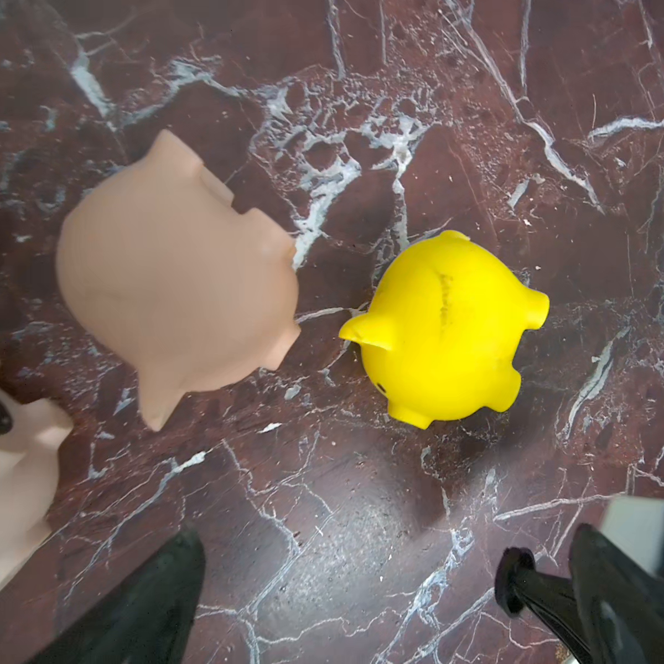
**What's the approach-axis offset to the bright yellow plastic piggy bank located at (447,319) from the fingertips? Give it in mm. Reply in plain English.**
In the gripper's forward direction, the gap from the tips to the bright yellow plastic piggy bank located at (447,319) measures 126 millimetres.

**What's the approach-axis offset to the peach rounded plastic piggy bank located at (177,280) from the fingertips? Give it in mm. Reply in plain English.**
In the gripper's forward direction, the gap from the tips to the peach rounded plastic piggy bank located at (177,280) measures 93 millimetres.

**How far sideways must you move the gripper to be aligned with the peach rounded plastic piggy bank located at (177,280)? Give it in mm. Reply in plain English.**
To be in line with the peach rounded plastic piggy bank located at (177,280), the fingertips should slide 91 millimetres to the left.

**Is the bright yellow plastic piggy bank located at (447,319) located on the left relative to the gripper in this image? Yes or no?**
no

**by how far is the peach rounded plastic piggy bank located at (177,280) above or below the gripper axis in the wrist cam image
Give it in mm. Reply in plain English.**
Viewed through the wrist-mounted camera, the peach rounded plastic piggy bank located at (177,280) is displaced vertically from the gripper's boresight by 33 millimetres up.

